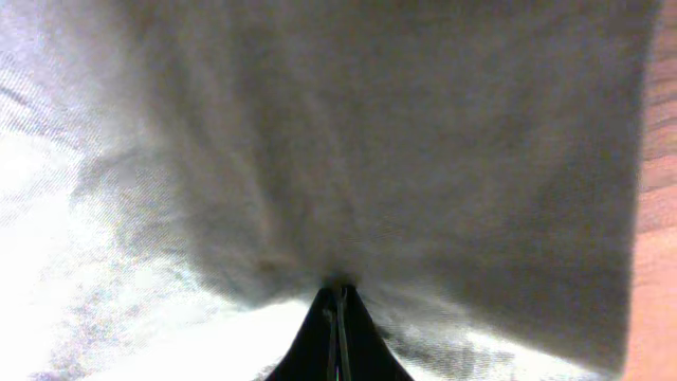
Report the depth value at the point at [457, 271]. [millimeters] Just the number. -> 87
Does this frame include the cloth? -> yes
